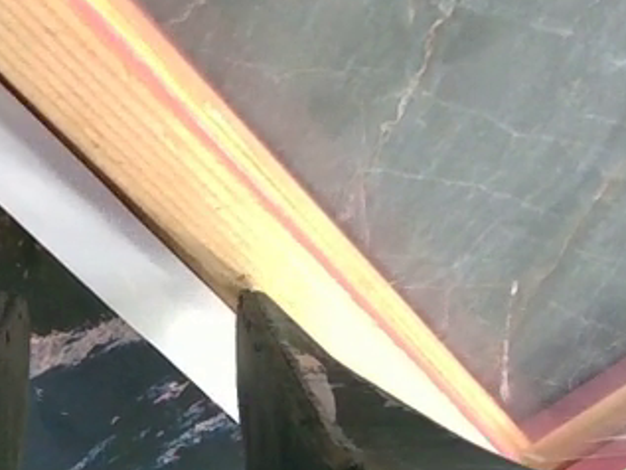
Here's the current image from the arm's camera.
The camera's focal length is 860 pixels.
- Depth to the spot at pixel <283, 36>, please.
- That's 148 mm.
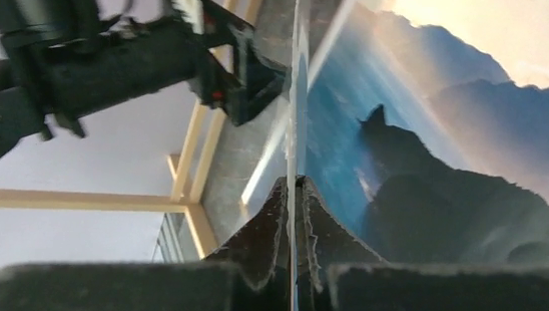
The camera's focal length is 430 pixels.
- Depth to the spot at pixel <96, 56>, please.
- That's 328 mm.
